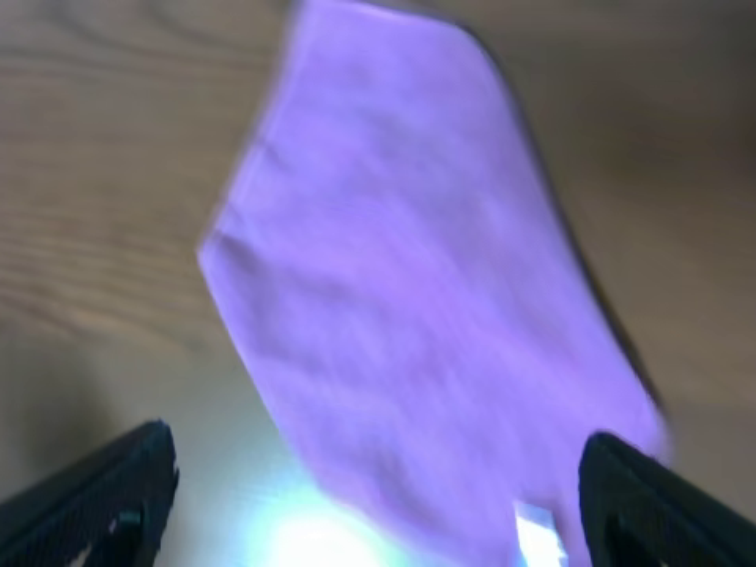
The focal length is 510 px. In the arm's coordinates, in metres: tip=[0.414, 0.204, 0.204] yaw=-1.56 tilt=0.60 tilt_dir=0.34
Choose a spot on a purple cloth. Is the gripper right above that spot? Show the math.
Purple cloth: pixel (437, 363)
Spot straight below the gripper: (453, 388)
Offset right in the image ≈ -0.009 m
Offset up in the image ≈ 0.014 m
Image right, in the arm's axes = (cos(yaw), sin(yaw)) = (cos(-1.56), sin(-1.56)) = (0.011, -1.000)
Image up, in the arm's axes = (-sin(yaw), cos(yaw)) = (1.000, 0.011)
Move = offset right × image right + offset up × image up = -0.009 × (0.011, -1.000) + 0.014 × (1.000, 0.011) = (0.014, 0.009) m
New position = tip + move = (0.414, 0.204) + (0.014, 0.009) = (0.428, 0.213) m
Length of the move = √(0.014² + 0.009²) = 0.017 m
Lined up (within 0.02 m)? 0.017 < 0.02, so yes
